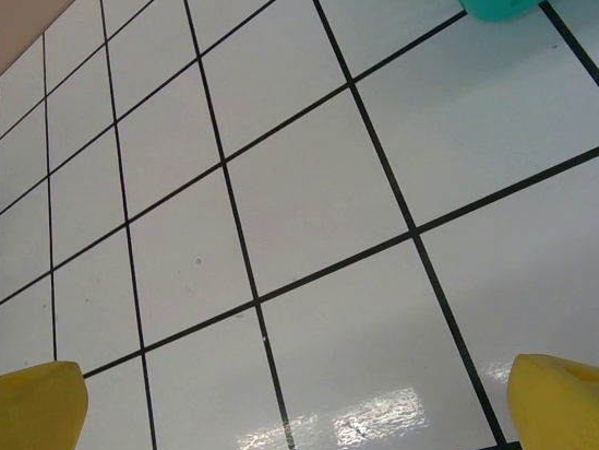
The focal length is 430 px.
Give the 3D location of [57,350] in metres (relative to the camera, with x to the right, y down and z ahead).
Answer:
(-0.196, 0.101, 0.339)

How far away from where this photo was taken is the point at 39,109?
44.6cm

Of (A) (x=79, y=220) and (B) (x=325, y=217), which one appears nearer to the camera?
(B) (x=325, y=217)

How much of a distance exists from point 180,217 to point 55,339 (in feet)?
0.519

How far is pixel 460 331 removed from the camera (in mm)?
197

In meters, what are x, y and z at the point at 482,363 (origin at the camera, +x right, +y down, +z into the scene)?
(0.080, 0.060, 0.189)

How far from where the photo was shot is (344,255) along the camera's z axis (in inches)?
9.21

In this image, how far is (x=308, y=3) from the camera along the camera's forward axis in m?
0.288

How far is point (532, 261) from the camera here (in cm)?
18.9

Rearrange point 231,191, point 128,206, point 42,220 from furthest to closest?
point 42,220 → point 128,206 → point 231,191

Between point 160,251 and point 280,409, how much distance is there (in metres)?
0.141

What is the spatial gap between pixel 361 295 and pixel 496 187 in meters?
0.083

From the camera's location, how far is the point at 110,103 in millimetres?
381

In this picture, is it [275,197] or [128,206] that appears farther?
[128,206]

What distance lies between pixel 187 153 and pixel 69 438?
251 mm

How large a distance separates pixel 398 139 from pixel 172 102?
192 mm

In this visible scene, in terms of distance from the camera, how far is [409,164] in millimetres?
227

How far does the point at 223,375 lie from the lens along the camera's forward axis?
0.255 meters

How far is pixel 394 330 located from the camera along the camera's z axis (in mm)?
211

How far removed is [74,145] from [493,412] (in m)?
0.393

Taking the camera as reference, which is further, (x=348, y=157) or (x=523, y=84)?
(x=348, y=157)

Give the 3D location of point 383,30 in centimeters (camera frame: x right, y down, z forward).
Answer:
(4.9, -11.5, 25.4)

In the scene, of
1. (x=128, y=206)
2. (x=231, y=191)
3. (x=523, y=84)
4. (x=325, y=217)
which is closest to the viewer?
(x=523, y=84)
